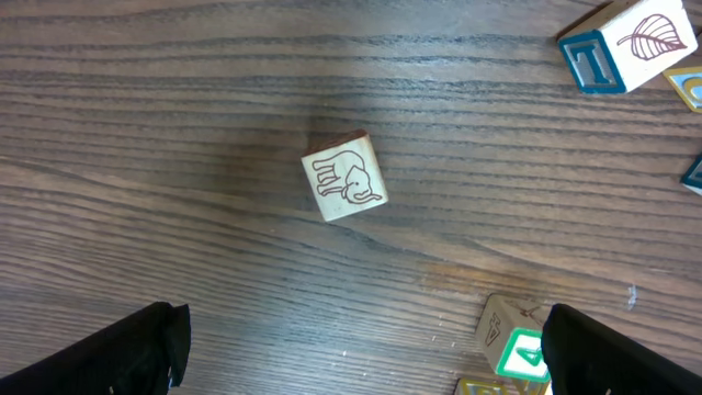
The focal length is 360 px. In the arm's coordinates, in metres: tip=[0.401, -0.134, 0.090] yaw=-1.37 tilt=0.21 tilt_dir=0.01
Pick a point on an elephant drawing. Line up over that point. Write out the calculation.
Elephant drawing: at (349, 184)
Where the gripper would land: (343, 217)
Error right in the picture: about 0.002 m
Error up in the picture: about 0.024 m
Picture right, in the arm's axes = (cos(yaw), sin(yaw)) = (cos(-1.37), sin(-1.37)) = (0.199, -0.980)
Picture up, in the arm's axes = (-sin(yaw), cos(yaw)) = (0.980, 0.199)
Move = error right * picture right + error up * picture up = 0.002 * (0.199, -0.980) + 0.024 * (0.980, 0.199) = (0.024, 0.003) m
New position = tip + move = (0.401, -0.134) + (0.024, 0.003) = (0.425, -0.131) m
Length of the move = sqrt(0.024^2 + 0.003^2) = 0.024 m
Lined up before moving (within 0.02 m)? 0.024 >= 0.02, so no
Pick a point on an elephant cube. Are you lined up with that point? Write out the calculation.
Elephant cube: at (340, 164)
Where the gripper would land: (343, 217)
Error right in the picture: about -0.002 m
Error up in the picture: about 0.033 m
Picture right, in the arm's axes = (cos(yaw), sin(yaw)) = (cos(-1.37), sin(-1.37)) = (0.199, -0.980)
Picture up, in the arm's axes = (-sin(yaw), cos(yaw)) = (0.980, 0.199)
Move = error right * picture right + error up * picture up = -0.002 * (0.199, -0.980) + 0.033 * (0.980, 0.199) = (0.032, 0.009) m
New position = tip + move = (0.401, -0.134) + (0.032, 0.009) = (0.433, -0.125) m
Length of the move = sqrt(0.032^2 + 0.009^2) = 0.033 m
Lined up (within 0.02 m)? 0.033 >= 0.02, so no
